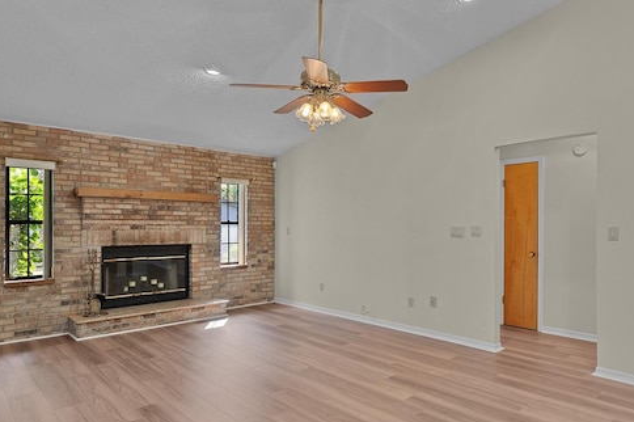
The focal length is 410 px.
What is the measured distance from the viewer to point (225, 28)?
3702 mm

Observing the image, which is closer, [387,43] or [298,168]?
[387,43]

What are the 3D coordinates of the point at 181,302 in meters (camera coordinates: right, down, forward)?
(-2.02, 1.39, 6.27)

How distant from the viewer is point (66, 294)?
545 centimetres

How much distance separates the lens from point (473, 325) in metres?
4.47

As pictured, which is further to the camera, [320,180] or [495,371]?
[320,180]

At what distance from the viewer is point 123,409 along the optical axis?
10.1 feet

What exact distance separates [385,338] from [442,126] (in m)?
2.67

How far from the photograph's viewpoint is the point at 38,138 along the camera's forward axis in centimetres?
535

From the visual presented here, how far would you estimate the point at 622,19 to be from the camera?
139 inches

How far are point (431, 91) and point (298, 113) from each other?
8.72 ft

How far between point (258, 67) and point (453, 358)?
11.8ft

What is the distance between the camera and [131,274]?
6.02m

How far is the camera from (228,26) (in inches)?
145

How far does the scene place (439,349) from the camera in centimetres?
439

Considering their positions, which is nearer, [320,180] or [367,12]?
[367,12]

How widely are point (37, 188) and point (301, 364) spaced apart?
13.2 ft

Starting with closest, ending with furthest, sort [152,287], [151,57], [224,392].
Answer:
1. [224,392]
2. [151,57]
3. [152,287]

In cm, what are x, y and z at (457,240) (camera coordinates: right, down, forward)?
(166, 35, 468)

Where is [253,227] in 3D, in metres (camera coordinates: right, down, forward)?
(-1.09, 0.30, 7.28)

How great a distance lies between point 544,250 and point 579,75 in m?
2.30

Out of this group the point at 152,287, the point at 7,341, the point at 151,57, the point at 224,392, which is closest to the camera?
the point at 224,392

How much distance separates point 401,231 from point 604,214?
2335mm
